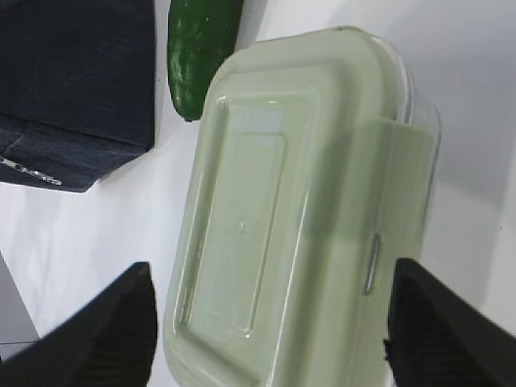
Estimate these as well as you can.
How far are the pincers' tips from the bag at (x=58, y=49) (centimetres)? 30.1 centimetres
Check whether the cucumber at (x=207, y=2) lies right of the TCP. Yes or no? no
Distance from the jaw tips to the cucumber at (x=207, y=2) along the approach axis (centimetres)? 21.3 centimetres
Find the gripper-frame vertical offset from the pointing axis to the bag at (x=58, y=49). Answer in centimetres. up by 2.3 centimetres
